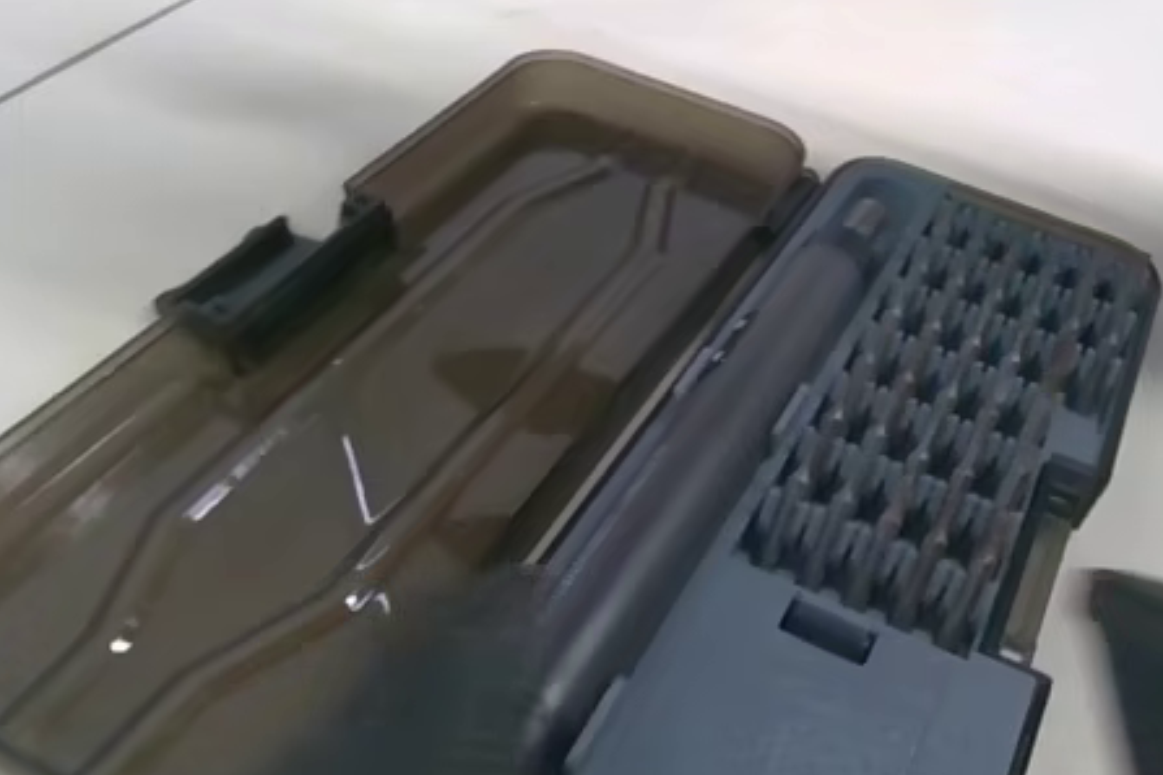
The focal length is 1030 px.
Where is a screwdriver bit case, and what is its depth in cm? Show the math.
Position in the image: (859, 380)
Opposite edges: (56, 403), (1036, 727)
Apparent span = √((1036 - 56)² + (727 - 403)²) = 1032 px
True span ≈ 16.6 cm
Depth = focal length × true span / apparent span = 1030 × 16.6 / 1032 = 16.6 cm
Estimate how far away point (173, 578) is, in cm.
16.2
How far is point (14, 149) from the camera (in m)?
0.220
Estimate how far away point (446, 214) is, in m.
0.228
